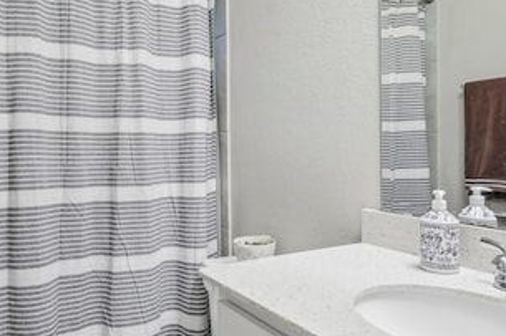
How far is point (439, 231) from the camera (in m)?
1.000
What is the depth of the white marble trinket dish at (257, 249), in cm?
161.7
